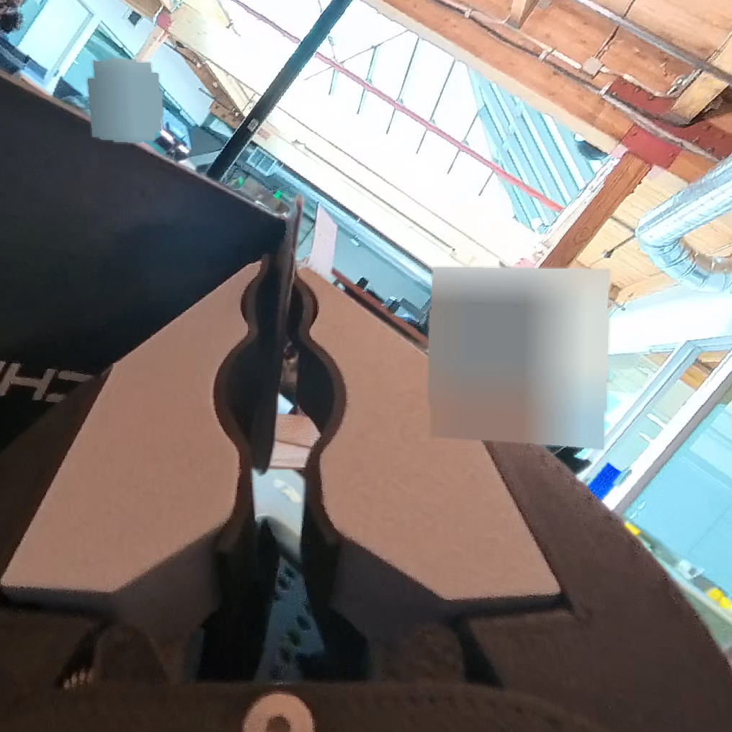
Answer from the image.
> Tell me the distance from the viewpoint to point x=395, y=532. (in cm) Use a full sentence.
Seen from the camera, point x=395, y=532 lies at a depth of 7.3 cm.
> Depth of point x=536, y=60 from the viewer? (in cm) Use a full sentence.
The distance from the camera to point x=536, y=60 is 415.9 cm.
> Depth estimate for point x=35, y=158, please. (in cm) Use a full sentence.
Point x=35, y=158 appears at a camera distance of 10.2 cm.
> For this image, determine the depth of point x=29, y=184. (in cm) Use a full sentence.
The distance between the lens and point x=29, y=184 is 10.3 cm.
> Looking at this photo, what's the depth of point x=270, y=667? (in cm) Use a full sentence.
The estimated depth of point x=270, y=667 from the camera is 29.9 cm.
